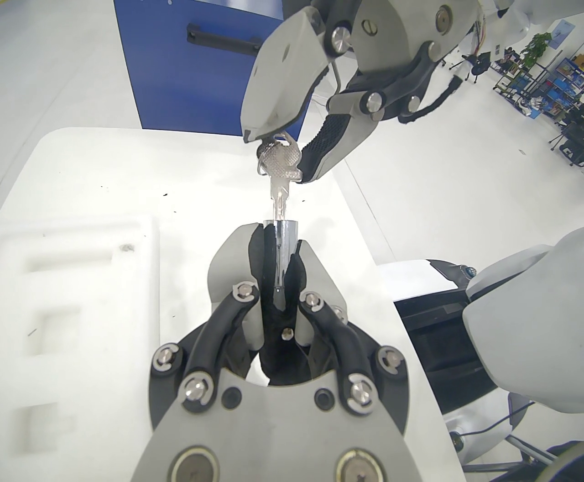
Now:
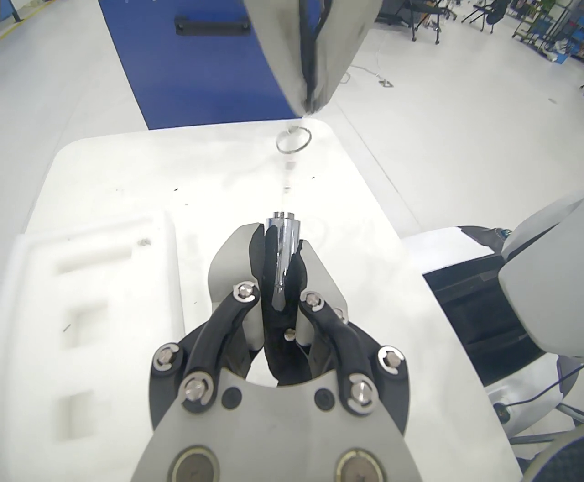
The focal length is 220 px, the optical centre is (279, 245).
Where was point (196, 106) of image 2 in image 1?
[195, 113]
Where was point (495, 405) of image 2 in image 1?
[451, 433]
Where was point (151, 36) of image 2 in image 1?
[160, 38]
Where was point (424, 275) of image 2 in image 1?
[395, 303]
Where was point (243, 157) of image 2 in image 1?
[237, 171]
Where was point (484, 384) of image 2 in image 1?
[442, 412]
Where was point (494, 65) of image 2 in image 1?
[473, 114]
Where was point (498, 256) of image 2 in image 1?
[462, 291]
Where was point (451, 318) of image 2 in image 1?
[415, 346]
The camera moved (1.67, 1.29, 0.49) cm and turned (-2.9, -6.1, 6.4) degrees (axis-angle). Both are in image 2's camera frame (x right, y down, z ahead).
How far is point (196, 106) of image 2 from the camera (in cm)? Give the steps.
Match in image 1: (195, 113)
Lens distortion: small
Without the rotation = (195, 113) rotated by (2.9, 6.1, -6.4) degrees = (204, 112)
Shift in x = 204 - 196 = 8 px, too small to triangulate
Estimated depth ≈ 51.4 cm
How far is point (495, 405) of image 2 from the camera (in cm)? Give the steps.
Match in image 1: (451, 433)
Lens distortion: too large to triangulate
Estimated depth ≈ 44.7 cm
